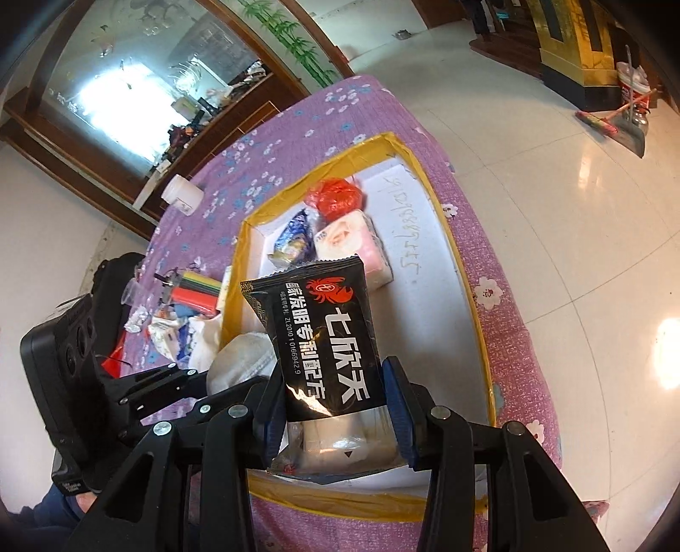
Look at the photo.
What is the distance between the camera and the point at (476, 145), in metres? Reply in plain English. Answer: Along the camera's viewing axis, the point at (476, 145) is 1.152 m out.
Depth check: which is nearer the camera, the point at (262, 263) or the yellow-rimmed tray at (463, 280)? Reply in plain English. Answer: Of the point at (262, 263) and the yellow-rimmed tray at (463, 280), the one in front from the camera's view is the yellow-rimmed tray at (463, 280).
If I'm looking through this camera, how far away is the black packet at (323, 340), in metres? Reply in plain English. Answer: The depth of the black packet at (323, 340) is 0.119 m.
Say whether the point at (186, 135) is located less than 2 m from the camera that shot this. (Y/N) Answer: Y
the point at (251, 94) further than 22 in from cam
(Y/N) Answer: Y
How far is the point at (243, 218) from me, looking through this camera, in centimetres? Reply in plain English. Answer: The point at (243, 218) is at a depth of 43.2 cm.
